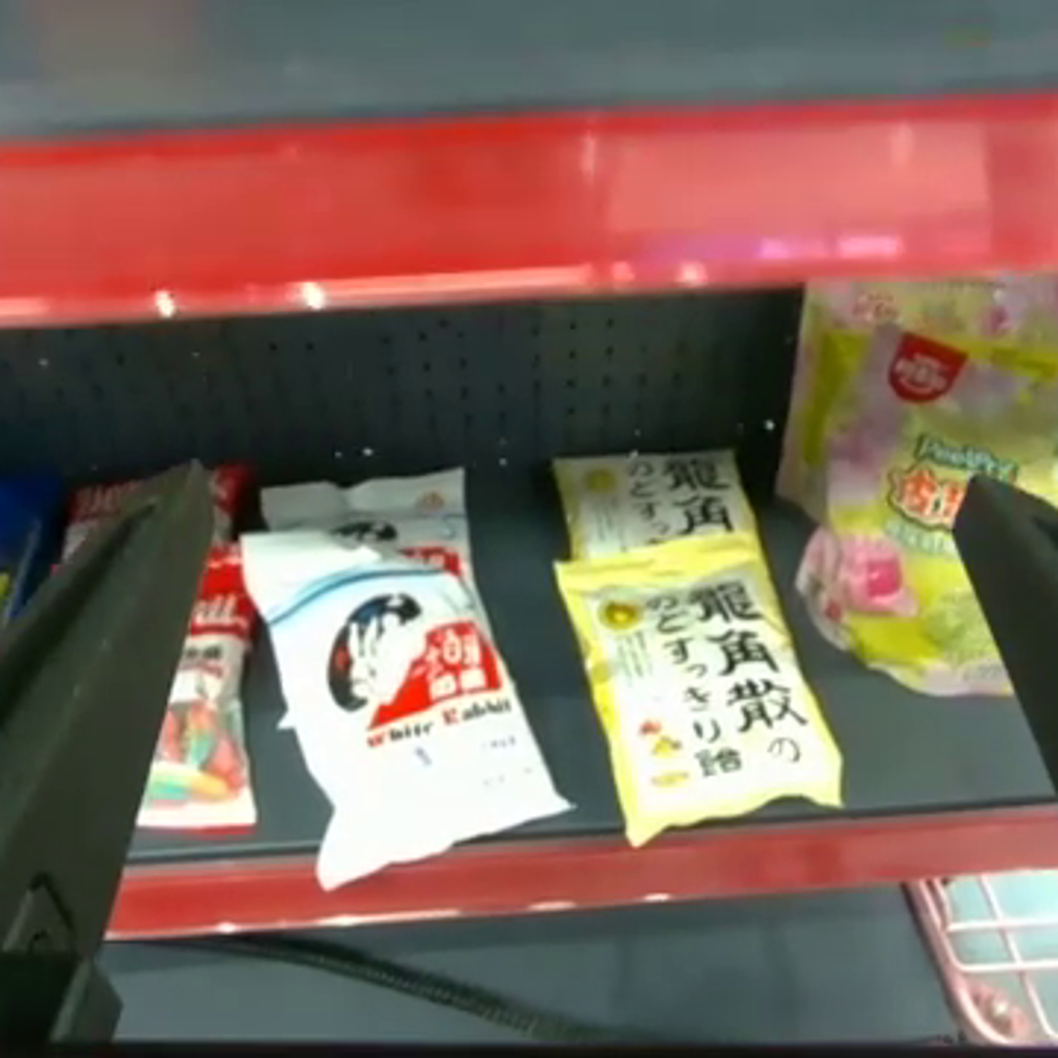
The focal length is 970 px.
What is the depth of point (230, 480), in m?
0.643
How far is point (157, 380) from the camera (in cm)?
60.6
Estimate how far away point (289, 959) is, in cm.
77.9
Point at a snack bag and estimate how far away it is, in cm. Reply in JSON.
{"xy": [706, 703], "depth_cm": 53.4}
